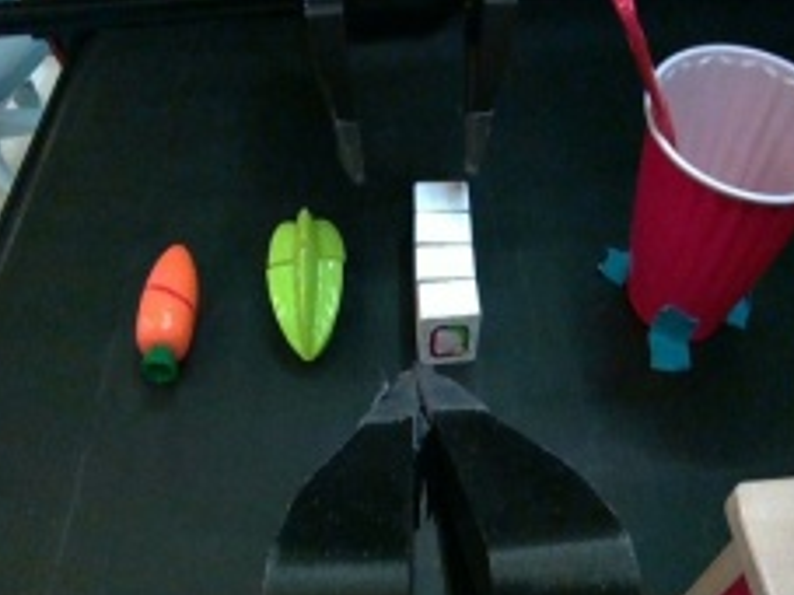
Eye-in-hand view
Tell me the distance from the camera to the red cup at pixel x=757, y=134. [mm] Digits only.
Answer:
318
Could you tell me whether the orange carrot at pixel x=169, y=302 would fit into a gap 80 mm wide?
Answer:
Yes.
How far off is the orange carrot at pixel x=169, y=302 from the red cup at pixel x=757, y=134 in mm? Digits only.
Answer:
358
Estimate depth: the orange carrot at pixel x=169, y=302. [mm] Digits only.
Answer:
336
